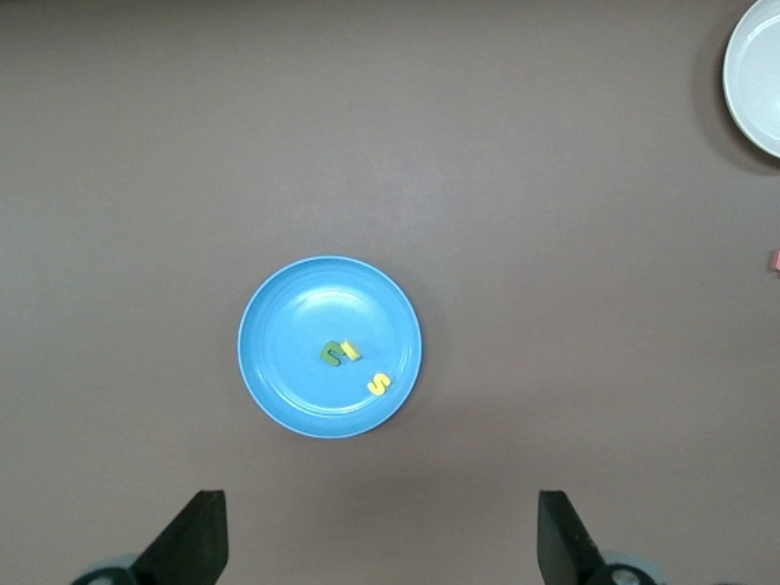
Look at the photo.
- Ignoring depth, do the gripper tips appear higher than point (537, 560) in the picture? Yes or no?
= yes
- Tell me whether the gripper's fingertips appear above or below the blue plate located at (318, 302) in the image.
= below
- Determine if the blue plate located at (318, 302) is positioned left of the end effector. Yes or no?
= yes
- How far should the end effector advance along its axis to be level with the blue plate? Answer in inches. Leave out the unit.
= 16.7
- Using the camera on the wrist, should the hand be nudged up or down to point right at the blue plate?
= up
